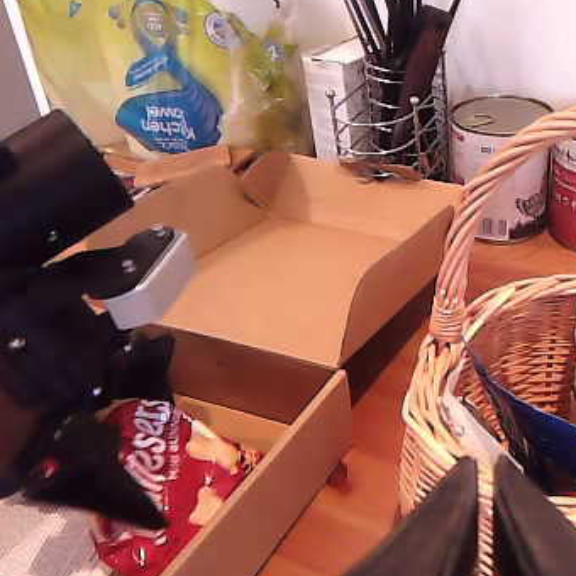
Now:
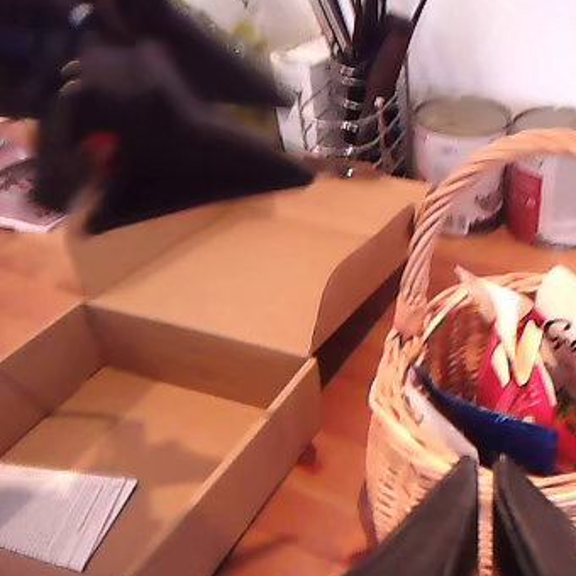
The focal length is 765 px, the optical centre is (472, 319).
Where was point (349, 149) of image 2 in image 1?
[384, 153]
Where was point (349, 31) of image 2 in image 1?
[384, 27]
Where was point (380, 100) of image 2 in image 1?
[415, 100]
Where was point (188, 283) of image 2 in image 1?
[214, 292]
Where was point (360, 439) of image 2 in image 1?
[393, 457]
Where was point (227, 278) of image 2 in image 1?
[254, 286]
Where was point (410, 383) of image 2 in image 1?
[449, 394]
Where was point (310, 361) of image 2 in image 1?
[339, 373]
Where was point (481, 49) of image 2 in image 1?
[521, 45]
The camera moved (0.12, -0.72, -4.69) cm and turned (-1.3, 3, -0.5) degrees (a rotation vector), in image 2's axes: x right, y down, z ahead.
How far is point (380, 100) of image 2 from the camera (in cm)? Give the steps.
Same point in image 1: (415, 100)
Lens distortion: small
Without the rotation = (415, 100) rotated by (1.3, -3, 0.5) degrees = (376, 79)
Disparity in y = 79 - 100 = -21 px
Pixels from centre = 79 - 319 = -240 px
Depth = (focal length * move down - pixels from centre * move ahead) / disparity = (765 * (-0.72) - (-240) * (-4.69)) / (-21) = (-550.8 - 1125.6) / (-21) = -1676.4 / (-21) = 79.8 cm
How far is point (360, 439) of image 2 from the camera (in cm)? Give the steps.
Same point in image 1: (393, 457)
Lens distortion: small
Without the rotation = (393, 457) rotated by (1.3, -3, 0.5) degrees = (352, 439)
Disparity in x = 352 - 360 = -8 px, too small to triangulate
Depth ~ 58.0 cm
